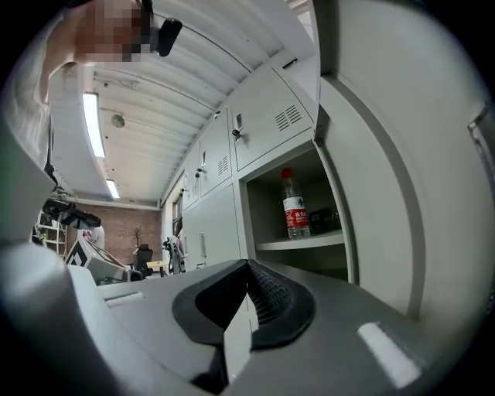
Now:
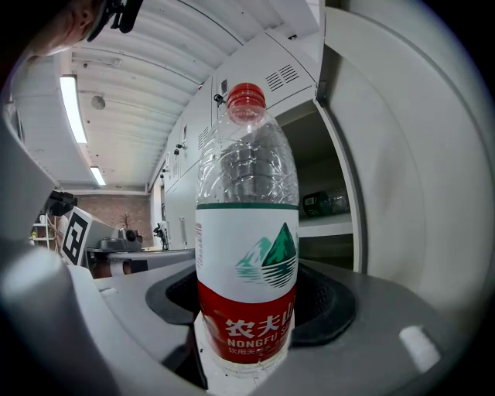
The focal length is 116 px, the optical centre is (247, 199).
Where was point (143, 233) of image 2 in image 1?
[153, 247]
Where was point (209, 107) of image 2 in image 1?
[226, 137]
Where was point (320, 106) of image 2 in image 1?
[317, 146]
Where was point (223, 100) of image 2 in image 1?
[240, 135]
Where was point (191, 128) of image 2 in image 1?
[210, 154]
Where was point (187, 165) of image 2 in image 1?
[207, 187]
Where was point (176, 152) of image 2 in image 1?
[197, 175]
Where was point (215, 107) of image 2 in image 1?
[232, 139]
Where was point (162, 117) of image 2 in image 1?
[177, 138]
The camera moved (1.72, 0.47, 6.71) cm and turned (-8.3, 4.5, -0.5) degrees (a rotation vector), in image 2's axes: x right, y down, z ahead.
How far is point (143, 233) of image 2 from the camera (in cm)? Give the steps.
Same point in image 1: (153, 247)
Lens distortion: too large to triangulate
Depth by eye ≈ 342.3 cm
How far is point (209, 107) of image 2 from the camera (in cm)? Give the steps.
Same point in image 1: (226, 137)
Lens distortion: too large to triangulate
Depth by eye ≈ 34.7 cm
